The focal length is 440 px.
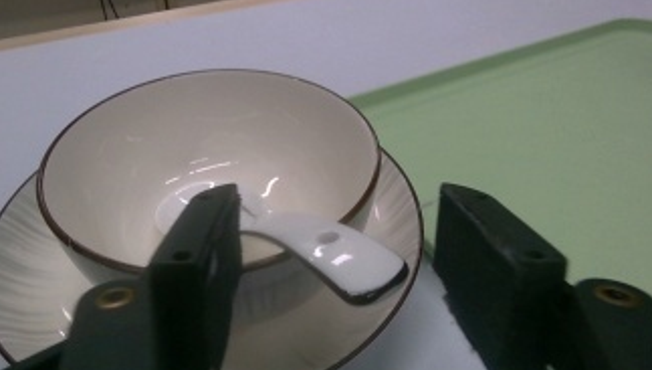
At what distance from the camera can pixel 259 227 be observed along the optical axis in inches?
4.53

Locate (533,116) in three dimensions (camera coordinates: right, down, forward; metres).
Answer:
(0.144, -0.048, 0.315)

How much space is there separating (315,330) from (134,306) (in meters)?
0.12

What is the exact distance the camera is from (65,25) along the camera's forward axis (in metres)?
1.28

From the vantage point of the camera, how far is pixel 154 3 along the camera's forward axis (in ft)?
4.64

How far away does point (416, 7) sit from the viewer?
0.49 metres

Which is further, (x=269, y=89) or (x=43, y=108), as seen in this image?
(x=43, y=108)

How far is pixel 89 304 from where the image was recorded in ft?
0.21

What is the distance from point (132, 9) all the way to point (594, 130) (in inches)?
56.94

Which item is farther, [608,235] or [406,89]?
[406,89]

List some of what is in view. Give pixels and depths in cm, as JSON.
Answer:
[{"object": "spoon handle", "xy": [350, 259], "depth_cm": 10.3}]

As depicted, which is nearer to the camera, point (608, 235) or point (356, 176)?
point (356, 176)

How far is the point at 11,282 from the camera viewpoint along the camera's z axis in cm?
16.1

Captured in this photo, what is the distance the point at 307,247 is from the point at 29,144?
25.6cm

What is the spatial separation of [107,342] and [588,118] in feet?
1.12

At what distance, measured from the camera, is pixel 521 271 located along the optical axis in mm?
72

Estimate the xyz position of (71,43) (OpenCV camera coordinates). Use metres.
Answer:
(-0.235, -0.131, 0.389)

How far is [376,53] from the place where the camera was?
0.39 m
